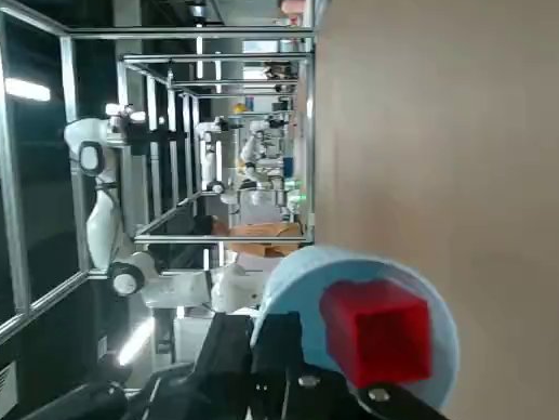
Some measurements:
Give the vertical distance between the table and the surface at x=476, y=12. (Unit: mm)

0mm

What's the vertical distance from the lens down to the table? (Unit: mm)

171mm

